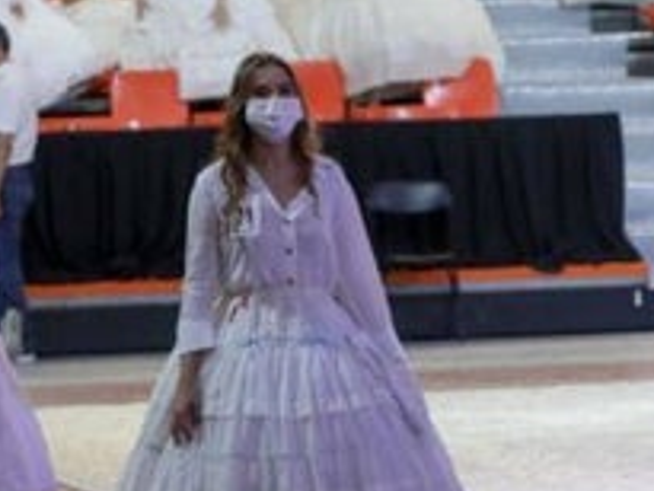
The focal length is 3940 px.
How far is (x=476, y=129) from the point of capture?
2385cm

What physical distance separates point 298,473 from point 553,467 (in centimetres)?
639

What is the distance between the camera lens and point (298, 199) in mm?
9889

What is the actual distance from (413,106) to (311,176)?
15.4 metres

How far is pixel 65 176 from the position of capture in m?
23.5

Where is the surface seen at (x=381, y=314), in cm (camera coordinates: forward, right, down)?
(1006, 14, 17)

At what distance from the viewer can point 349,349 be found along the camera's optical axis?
32.6 ft

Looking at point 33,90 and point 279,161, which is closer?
point 279,161

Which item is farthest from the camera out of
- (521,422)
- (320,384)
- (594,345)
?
(594,345)

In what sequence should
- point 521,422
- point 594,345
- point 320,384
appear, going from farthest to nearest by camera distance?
point 594,345
point 521,422
point 320,384

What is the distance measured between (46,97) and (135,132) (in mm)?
1539

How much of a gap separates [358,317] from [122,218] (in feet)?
44.4

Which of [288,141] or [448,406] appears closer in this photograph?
[288,141]

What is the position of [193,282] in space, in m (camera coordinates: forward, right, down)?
(9.94, -0.34, 0.09)

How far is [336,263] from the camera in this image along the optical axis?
393 inches

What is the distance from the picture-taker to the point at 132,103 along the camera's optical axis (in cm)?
2481

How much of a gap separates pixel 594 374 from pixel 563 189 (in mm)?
3352

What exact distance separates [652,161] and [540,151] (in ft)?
6.48

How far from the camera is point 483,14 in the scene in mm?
25465

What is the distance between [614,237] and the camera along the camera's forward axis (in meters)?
24.0

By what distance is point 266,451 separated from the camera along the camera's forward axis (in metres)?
9.77

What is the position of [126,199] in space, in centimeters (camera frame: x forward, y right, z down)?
(2347, -119, -27)

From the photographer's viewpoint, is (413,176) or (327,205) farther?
(413,176)
